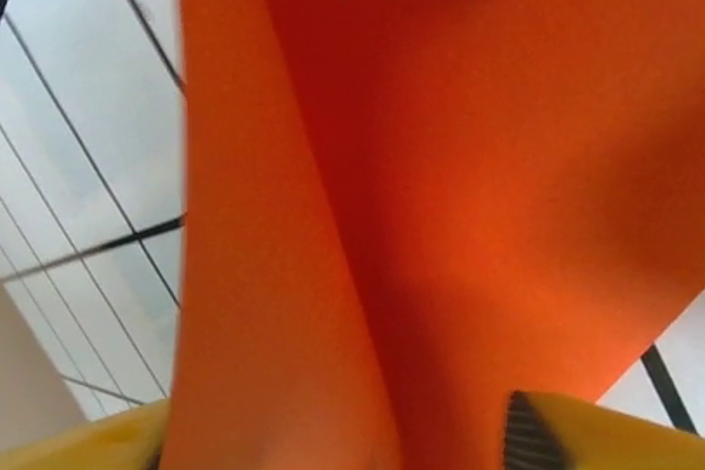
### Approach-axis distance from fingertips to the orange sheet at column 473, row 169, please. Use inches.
roughly 1.2 in

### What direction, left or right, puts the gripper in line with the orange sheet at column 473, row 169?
right

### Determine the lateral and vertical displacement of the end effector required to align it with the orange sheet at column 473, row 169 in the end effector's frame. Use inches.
right: 0.7 in and up: 1.0 in

